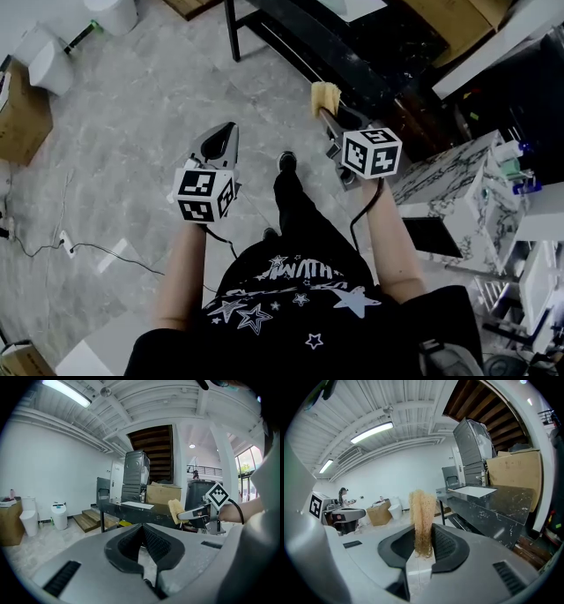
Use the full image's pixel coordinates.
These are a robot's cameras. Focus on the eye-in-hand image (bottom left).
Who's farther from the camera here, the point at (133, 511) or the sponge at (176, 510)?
The point at (133, 511)

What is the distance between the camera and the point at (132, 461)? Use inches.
59 inches

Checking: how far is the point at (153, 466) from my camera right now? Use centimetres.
264 centimetres

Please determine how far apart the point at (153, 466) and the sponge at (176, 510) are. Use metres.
2.71 metres

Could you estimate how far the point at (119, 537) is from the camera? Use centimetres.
7 centimetres

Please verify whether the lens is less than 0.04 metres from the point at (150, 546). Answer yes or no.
No

